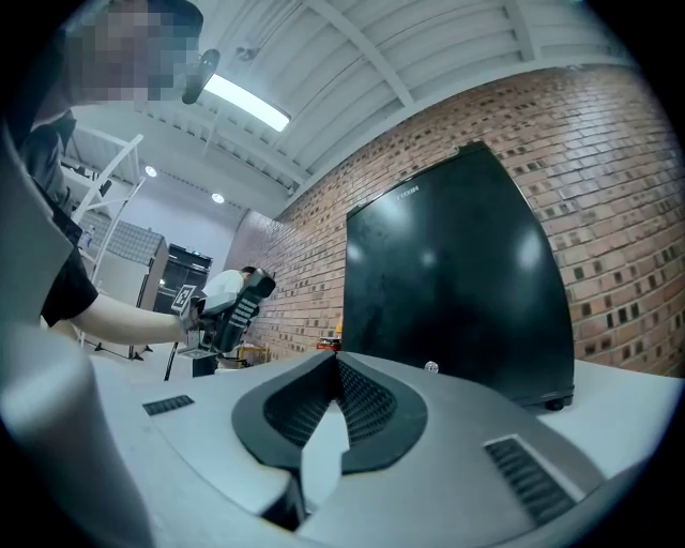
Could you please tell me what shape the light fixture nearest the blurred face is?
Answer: It is a long, narrow rectangle.
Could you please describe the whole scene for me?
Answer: This is a fisheye view over a grey and black gripper in an indoor space with a brick wall and a white ceiling. A large, glossy black appliance stands on a white surface to the right. On the left, a person with a blurred face is close to the camera, a hand is on a dark device, and someone in a white top is farther back.
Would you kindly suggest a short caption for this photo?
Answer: Gripper's view of a brick-walled workspace
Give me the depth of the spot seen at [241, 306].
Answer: About 277mm.
